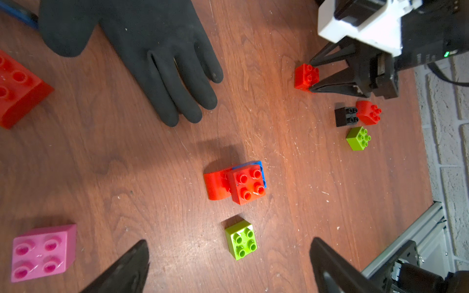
Prompt: I'd like to know the vertical offset, gripper frame, from my fingers' line to the black glove. Use cm.
Response: Up 11.4cm.

Prompt: For a straight-on approach to the pink brick at (44,247), what lateral and vertical repositioning does the gripper need first? Use cm.
Response: Left 15.0cm, down 3.7cm.

Prompt: fingertips—the lime green brick at (240,233) distance? Use cm.
Response: Roughly 12.1cm.

Prompt: how far in front of the tool tip is the black glove, along the approach
Use cm.
Response: Roughly 14.4cm.

Prompt: What lateral offset do the fingertips have to make up to be aligned with the black glove? Use cm.
Response: Left 8.1cm.

Prompt: How far ahead, along the approach direction, is the pink brick at (44,247) from the gripper fingers? Use cm.
Response: Roughly 2.2cm.

